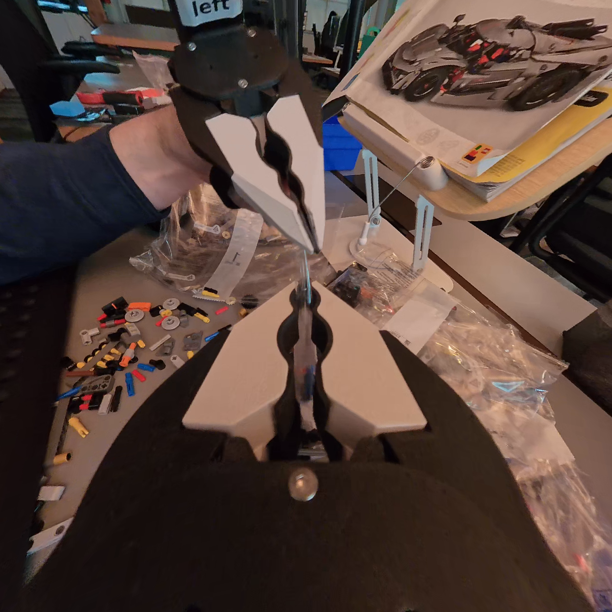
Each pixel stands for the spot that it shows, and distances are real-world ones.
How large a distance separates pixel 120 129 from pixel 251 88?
0.509ft

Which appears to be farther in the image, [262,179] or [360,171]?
[360,171]

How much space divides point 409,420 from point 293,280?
30.4 centimetres

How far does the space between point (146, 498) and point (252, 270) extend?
1.095 ft

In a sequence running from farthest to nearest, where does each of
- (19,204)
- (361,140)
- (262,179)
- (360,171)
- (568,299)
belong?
(360,171) > (568,299) > (361,140) > (19,204) > (262,179)

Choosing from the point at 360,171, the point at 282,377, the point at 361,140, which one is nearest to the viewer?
the point at 282,377

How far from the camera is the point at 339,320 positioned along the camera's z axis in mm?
100

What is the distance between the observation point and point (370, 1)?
2.23 metres

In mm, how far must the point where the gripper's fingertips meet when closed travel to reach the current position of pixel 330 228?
341

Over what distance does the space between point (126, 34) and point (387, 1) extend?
6.26m

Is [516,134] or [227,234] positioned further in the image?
[227,234]

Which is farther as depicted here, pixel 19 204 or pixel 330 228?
pixel 330 228

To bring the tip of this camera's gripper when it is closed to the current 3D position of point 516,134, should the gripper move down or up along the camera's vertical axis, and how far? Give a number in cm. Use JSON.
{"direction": "up", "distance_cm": 11.1}

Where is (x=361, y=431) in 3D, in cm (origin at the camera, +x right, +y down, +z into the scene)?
(1.4, 3.2, 6.6)

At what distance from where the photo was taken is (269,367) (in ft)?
0.26

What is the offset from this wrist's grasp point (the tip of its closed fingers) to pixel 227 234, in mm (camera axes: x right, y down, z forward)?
(-123, -97, 250)

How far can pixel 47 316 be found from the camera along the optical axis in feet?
0.86

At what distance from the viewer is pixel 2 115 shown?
276.3 centimetres

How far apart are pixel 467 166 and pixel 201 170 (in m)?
0.23

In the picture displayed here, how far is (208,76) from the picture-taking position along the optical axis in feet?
0.52

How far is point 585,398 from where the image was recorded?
283mm

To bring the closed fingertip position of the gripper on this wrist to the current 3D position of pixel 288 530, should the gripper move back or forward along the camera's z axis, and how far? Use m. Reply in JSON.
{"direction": "back", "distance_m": 0.109}

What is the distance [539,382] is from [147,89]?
1.26 metres

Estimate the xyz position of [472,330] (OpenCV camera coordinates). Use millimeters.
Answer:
(187, 27, 289)

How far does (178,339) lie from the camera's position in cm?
28.4

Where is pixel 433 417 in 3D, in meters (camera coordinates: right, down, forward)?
(0.033, 0.029, 0.066)

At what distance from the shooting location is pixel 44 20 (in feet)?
11.52
